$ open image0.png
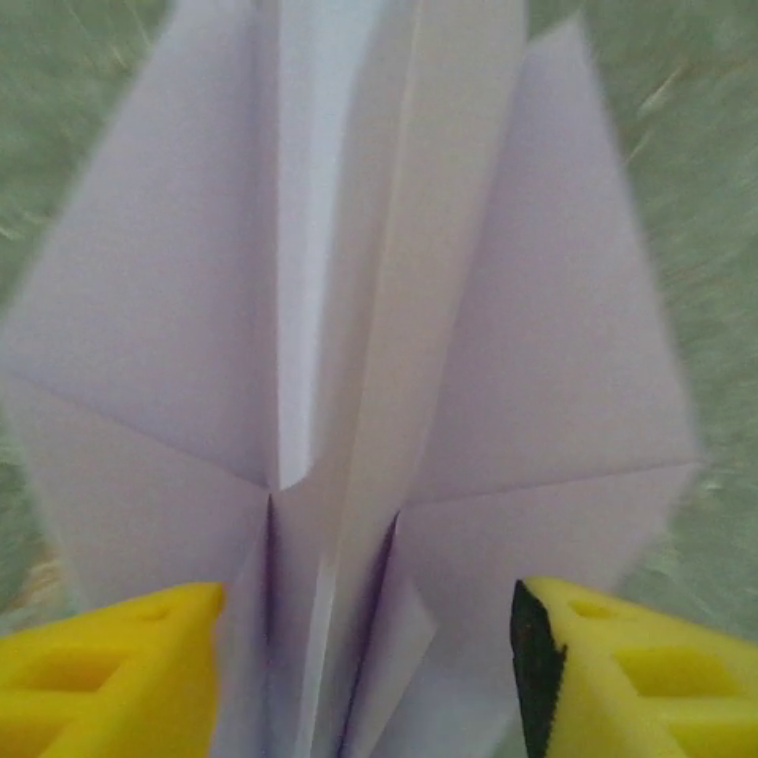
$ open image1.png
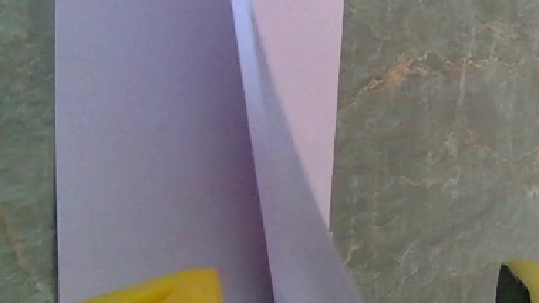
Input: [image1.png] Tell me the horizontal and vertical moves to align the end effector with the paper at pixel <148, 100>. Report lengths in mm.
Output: 54 to the left / 6 up
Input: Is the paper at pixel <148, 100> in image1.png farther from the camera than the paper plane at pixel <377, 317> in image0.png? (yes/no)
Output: Yes.
